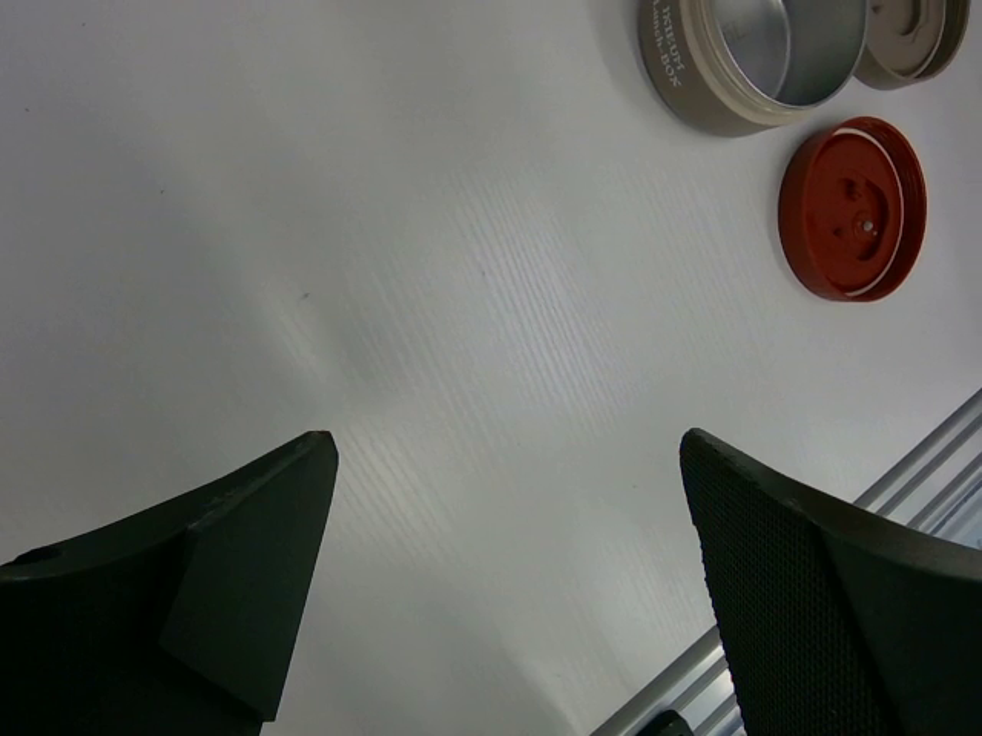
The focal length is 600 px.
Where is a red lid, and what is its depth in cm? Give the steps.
Position in the image: (853, 190)
Endpoints: (853, 118), (853, 299)
Span in pixels = 299 - 118 = 181 px
True span ≈ 11.6 cm
Depth = focal length × true span / span in pixels = 600 × 11.6 / 181 = 38.5 cm
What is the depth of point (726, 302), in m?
0.36
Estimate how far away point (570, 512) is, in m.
0.33
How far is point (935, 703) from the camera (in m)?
0.06
